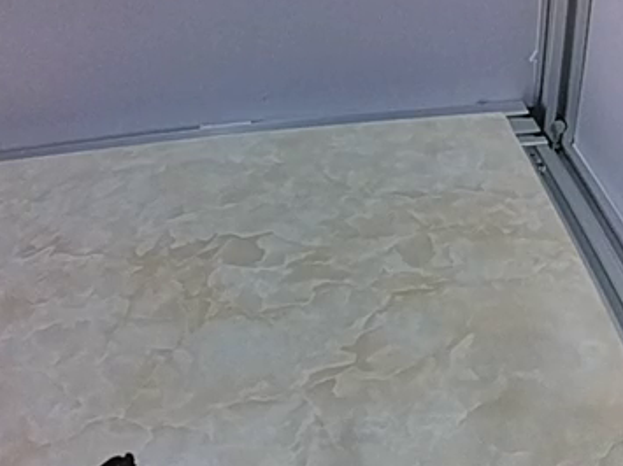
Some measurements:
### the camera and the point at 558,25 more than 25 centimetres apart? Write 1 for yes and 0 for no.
1

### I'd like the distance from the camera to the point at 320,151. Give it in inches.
about 16.0 inches

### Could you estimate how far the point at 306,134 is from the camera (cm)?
about 42.8 centimetres

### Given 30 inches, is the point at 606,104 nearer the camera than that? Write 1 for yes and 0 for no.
1

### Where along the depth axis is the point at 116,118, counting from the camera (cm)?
about 48.0 centimetres

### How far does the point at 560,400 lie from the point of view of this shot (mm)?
about 233 millimetres

